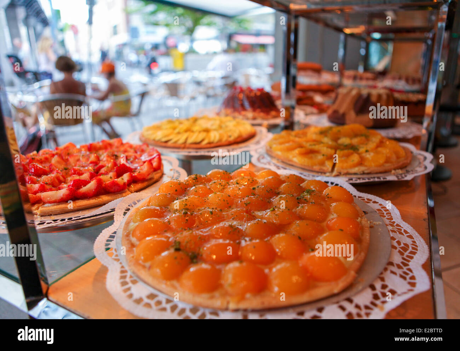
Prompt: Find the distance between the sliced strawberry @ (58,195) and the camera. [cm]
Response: around 62.1 centimeters

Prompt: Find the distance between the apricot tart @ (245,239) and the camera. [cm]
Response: around 49.3 centimeters

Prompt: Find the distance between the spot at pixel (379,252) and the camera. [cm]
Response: around 50.4 centimeters

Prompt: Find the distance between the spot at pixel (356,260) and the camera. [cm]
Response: around 47.4 centimeters

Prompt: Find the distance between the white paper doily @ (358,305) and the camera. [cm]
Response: around 43.5 centimeters

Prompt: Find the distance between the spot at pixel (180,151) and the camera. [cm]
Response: around 91.3 centimeters

